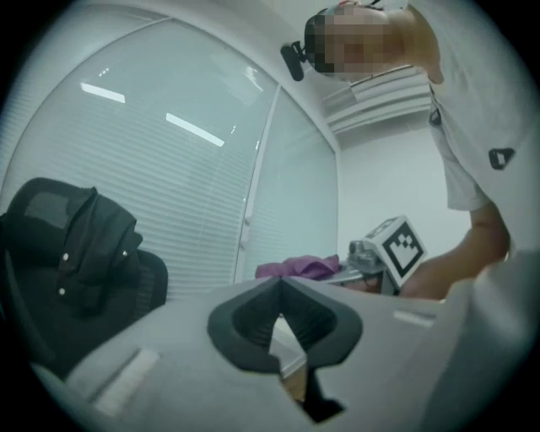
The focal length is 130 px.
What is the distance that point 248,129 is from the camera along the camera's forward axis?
61.6cm

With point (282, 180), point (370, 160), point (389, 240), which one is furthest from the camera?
point (370, 160)

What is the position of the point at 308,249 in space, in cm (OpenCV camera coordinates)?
(25.3, 25.8, 89.4)

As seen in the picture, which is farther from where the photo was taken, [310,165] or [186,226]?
[310,165]

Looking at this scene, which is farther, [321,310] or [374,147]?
[374,147]

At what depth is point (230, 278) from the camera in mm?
495

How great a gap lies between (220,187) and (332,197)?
114.9 cm

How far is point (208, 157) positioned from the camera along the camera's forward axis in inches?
18.45

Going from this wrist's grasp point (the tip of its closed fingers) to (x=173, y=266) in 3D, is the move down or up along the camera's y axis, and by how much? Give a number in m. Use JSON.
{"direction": "down", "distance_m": 0.128}

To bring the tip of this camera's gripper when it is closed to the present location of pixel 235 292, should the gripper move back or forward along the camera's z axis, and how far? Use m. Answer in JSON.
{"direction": "back", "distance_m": 0.036}

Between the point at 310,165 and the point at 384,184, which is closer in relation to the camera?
the point at 310,165

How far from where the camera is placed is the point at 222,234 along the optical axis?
0.49 metres

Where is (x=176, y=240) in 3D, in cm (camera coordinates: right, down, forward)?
(-33.6, 9.1, 37.6)

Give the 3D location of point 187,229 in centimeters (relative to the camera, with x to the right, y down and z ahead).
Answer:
(-30.8, 5.7, 40.6)

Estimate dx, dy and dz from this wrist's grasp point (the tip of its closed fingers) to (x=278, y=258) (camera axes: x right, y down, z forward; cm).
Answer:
(2.1, 19.5, 57.5)

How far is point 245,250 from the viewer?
55.8 centimetres

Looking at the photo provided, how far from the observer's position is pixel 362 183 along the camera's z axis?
4.540ft

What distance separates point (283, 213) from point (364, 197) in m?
1.19

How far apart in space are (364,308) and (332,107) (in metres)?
2.53

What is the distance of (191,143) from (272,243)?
0.60 metres

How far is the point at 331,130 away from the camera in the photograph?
158.4 centimetres

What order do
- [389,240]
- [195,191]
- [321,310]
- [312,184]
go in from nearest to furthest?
[321,310]
[389,240]
[195,191]
[312,184]

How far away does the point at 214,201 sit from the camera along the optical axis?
0.48m

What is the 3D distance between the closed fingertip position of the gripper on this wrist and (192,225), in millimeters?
433

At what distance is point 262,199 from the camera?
0.65 m

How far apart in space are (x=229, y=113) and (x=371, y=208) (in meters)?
1.56
